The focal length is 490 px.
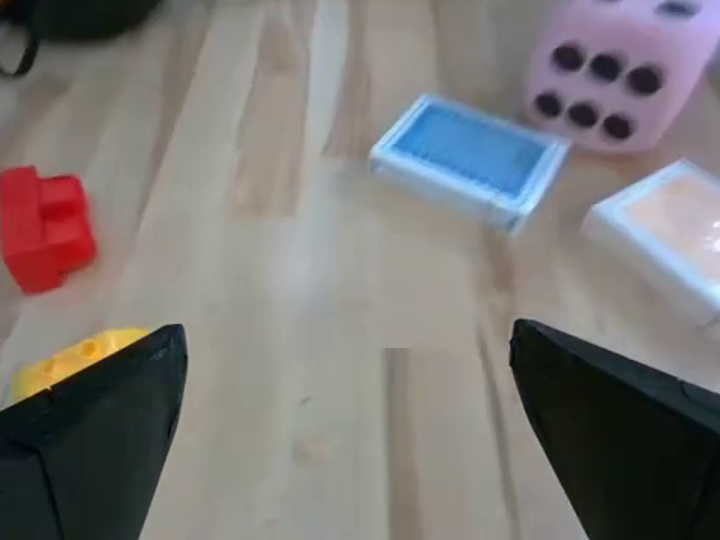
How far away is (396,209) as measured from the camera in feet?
0.901

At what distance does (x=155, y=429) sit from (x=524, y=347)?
7.5 cm

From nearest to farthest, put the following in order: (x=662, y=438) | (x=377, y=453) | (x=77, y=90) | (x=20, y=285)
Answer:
(x=662, y=438)
(x=377, y=453)
(x=20, y=285)
(x=77, y=90)

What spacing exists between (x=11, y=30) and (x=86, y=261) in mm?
289

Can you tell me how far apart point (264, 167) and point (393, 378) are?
0.152 meters

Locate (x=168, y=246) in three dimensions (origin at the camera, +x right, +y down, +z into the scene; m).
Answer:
(-0.102, -0.012, 0.253)

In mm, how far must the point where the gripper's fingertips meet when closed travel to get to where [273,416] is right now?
108

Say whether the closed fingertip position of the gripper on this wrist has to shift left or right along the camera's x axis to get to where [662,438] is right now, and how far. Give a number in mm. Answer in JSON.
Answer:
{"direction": "right", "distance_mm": 42}

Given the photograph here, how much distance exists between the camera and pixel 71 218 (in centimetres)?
23.3

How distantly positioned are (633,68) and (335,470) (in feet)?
0.788

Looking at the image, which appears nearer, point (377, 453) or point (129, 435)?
point (129, 435)

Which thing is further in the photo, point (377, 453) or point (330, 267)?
point (330, 267)

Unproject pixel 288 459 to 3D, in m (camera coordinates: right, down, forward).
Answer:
(-0.029, 0.075, 0.192)

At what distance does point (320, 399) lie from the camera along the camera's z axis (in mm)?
208

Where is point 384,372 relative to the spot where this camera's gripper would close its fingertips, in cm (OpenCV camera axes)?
(1.0, 2.7, 10.7)

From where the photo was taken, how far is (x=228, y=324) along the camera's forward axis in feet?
0.746

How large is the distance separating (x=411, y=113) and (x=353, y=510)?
0.715 ft

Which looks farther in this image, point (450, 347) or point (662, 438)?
point (450, 347)

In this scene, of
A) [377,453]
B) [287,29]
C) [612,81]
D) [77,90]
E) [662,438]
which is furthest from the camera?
[287,29]

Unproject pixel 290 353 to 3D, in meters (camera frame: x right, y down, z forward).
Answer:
(-0.032, 0.038, 0.220)

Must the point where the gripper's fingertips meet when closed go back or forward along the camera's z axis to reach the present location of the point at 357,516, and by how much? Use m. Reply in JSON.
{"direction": "forward", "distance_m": 0.072}

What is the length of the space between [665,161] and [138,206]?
0.307 metres

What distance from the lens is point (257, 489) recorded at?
0.185 metres

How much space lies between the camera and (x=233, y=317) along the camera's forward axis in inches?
9.04

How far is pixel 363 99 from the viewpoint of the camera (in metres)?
0.335

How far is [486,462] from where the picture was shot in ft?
0.643

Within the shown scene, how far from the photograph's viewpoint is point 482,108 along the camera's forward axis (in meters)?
0.331
